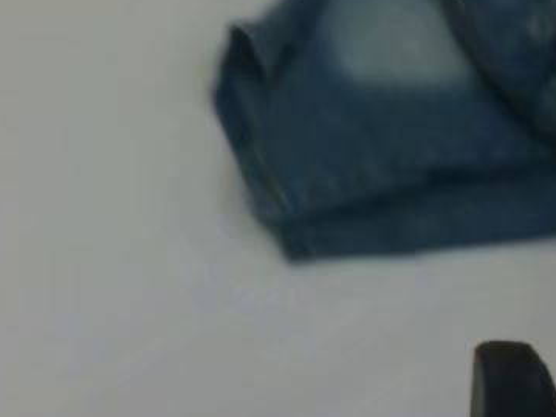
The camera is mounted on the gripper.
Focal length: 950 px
[INFO] point x=262, y=129 z-depth: 59 centimeters.
[INFO] lens-to-point x=326, y=107 distance: 59 centimeters.
[INFO] distance camera to point x=504, y=396: 11 centimeters.
[INFO] point x=262, y=129–point x=226, y=79 distance: 6 centimeters.
[INFO] spatial distance point x=439, y=189 to point x=121, y=309: 20 centimeters.
